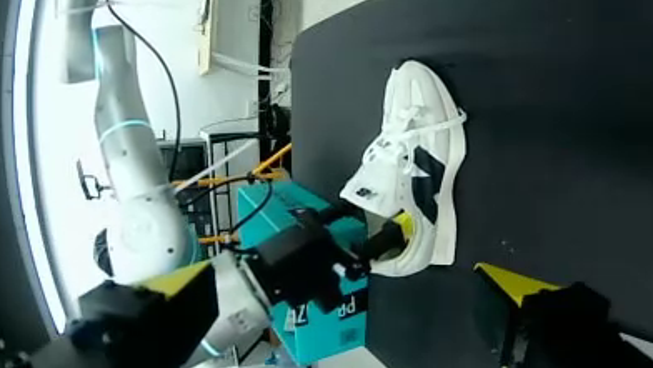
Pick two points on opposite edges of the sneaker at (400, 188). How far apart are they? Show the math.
Real size ≈ 27.5 cm
Edge pixels: (392, 276), (414, 62)
Size in the image = sqrt((414 - 392)^2 + (276 - 62)^2) = 215 px
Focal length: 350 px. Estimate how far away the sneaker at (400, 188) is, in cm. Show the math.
Depth = focal length * real size / size in the image = 350 * 27.5 / 215 = 44.8 cm
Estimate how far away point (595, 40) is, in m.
0.259
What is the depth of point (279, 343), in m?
3.270
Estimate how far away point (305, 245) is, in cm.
35.7
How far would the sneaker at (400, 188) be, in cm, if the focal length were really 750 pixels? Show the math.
Depth = focal length * real size / size in the image = 750 * 27.5 / 215 = 95.9 cm
